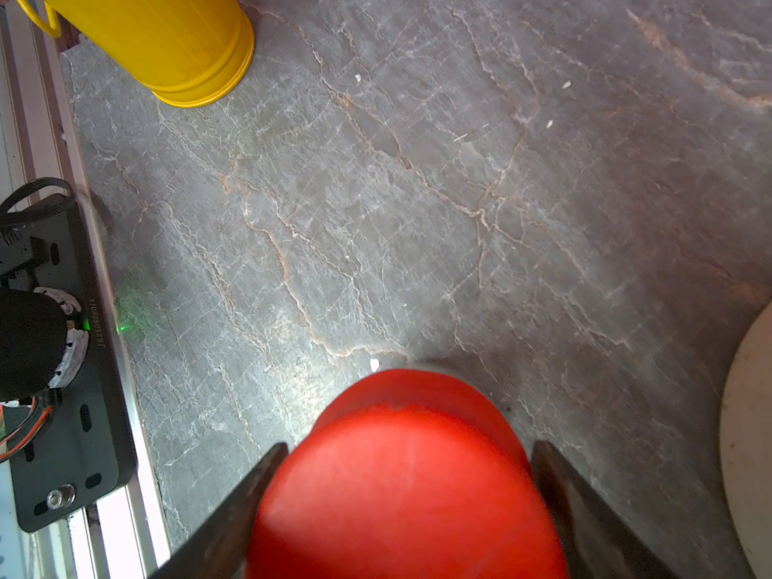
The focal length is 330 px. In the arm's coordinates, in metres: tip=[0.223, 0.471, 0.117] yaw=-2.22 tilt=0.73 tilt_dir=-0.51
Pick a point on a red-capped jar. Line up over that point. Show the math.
Red-capped jar: pixel (402, 504)
Spot straight below the gripper: (408, 466)
Error right in the picture ~ 0.002 m
Error up in the picture ~ 0.001 m
Picture right, in the arm's axes = (cos(yaw), sin(yaw)) = (cos(-2.22), sin(-2.22)) = (-0.605, -0.797)
Picture up, in the arm's axes = (-sin(yaw), cos(yaw)) = (0.797, -0.605)
Move = error right * picture right + error up * picture up = 0.002 * (-0.605, -0.797) + 0.001 * (0.797, -0.605) = (0.000, -0.002) m
Goal = tip + move = (0.223, 0.471) + (0.000, -0.002) = (0.223, 0.469) m
Length of the move = sqrt(0.000**2 + (-0.002)**2) = 0.002 m
Already lined up (within 0.02 m)? 0.002 < 0.02, so yes
